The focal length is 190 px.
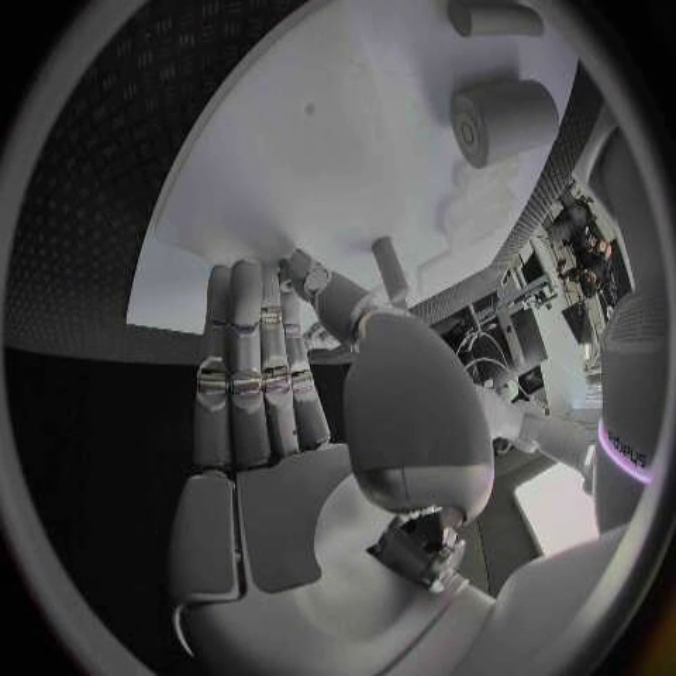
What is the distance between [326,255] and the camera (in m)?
0.14

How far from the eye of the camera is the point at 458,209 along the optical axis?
133 millimetres

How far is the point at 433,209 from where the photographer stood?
0.425 ft

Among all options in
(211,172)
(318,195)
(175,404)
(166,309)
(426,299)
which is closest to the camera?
(211,172)

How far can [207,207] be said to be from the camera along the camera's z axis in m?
0.07

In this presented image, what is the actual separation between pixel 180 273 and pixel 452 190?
206 millimetres

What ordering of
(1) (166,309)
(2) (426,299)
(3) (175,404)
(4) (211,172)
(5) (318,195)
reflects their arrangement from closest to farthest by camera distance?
(4) (211,172)
(5) (318,195)
(1) (166,309)
(3) (175,404)
(2) (426,299)

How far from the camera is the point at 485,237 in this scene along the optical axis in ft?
0.59

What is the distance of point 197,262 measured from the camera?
100 millimetres

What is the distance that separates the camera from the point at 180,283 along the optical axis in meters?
0.11

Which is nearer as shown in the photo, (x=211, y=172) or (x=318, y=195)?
(x=211, y=172)

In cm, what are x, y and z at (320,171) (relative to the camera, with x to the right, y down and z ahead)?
(-0.6, -6.6, 8.0)

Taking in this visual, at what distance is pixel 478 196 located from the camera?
12.1cm

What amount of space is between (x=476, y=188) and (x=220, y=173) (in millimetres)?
182

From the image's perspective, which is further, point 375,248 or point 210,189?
point 375,248

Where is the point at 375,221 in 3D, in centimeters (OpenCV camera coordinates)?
(3.1, -6.7, 12.6)

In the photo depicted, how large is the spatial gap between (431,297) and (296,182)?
0.37 metres

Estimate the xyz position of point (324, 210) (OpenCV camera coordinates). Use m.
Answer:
(-0.005, -0.060, 0.103)

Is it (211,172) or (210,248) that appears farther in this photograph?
(210,248)

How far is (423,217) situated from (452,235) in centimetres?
6.2

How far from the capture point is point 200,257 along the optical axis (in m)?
0.10

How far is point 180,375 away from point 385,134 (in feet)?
1.08
